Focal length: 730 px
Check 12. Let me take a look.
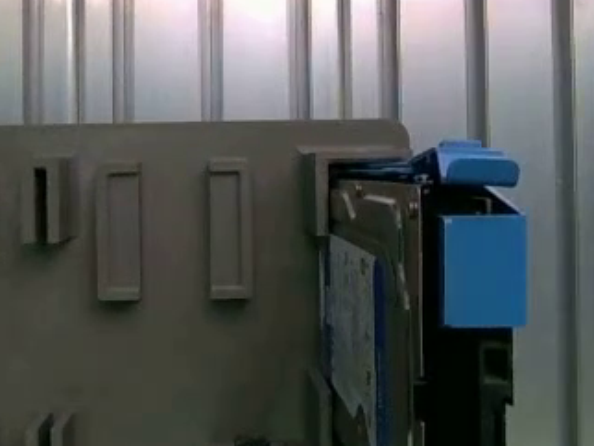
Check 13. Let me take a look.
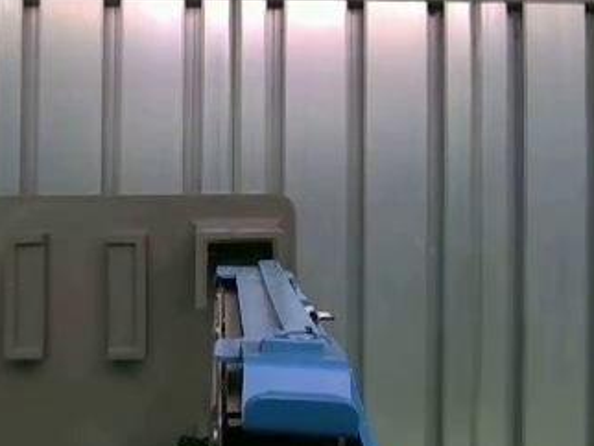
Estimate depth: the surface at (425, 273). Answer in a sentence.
The distance between the camera and the surface at (425, 273) comes out to 14.5 inches.

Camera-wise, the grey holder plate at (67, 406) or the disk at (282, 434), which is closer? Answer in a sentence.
Of the grey holder plate at (67, 406) and the disk at (282, 434), nearest the camera position is the disk.

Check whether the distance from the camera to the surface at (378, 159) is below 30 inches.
yep

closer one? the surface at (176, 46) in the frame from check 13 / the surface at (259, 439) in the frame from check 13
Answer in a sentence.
Looking at the surface at (176, 46) in the frame from check 13 and the surface at (259, 439) in the frame from check 13, what sits nearer the lens is the surface at (259, 439) in the frame from check 13.

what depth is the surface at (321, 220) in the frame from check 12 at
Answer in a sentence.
Measured from the camera, the surface at (321, 220) in the frame from check 12 is 11.4 inches away.

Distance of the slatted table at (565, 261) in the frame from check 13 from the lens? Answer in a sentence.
The distance between the lens and the slatted table at (565, 261) in the frame from check 13 is 14.7 inches.

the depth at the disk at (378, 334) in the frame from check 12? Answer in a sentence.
Seen from the camera, the disk at (378, 334) in the frame from check 12 lies at a depth of 8.4 inches.

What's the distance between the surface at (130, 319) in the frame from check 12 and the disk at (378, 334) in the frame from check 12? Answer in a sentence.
The distance from the surface at (130, 319) in the frame from check 12 to the disk at (378, 334) in the frame from check 12 is 5.5 inches.

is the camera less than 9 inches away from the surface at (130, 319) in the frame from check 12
nope

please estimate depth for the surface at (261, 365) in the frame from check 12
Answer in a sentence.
The distance between the lens and the surface at (261, 365) in the frame from check 12 is 12.7 inches.

